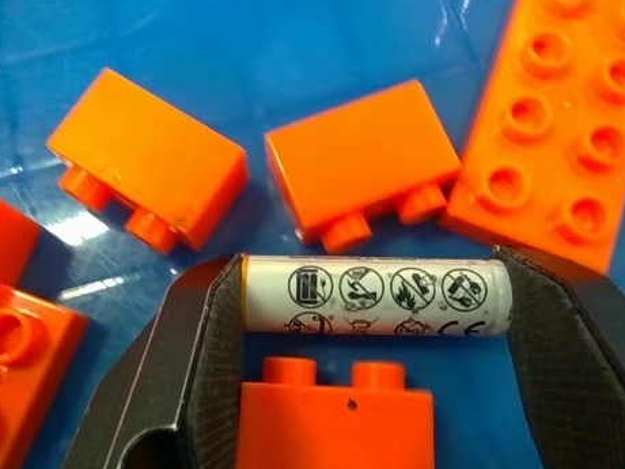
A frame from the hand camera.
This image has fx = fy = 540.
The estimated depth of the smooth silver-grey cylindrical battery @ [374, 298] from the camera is 9.7 cm.
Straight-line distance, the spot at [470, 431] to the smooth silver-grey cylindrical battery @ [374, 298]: 3.3 cm.
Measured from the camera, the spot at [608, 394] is 6.5 cm away.
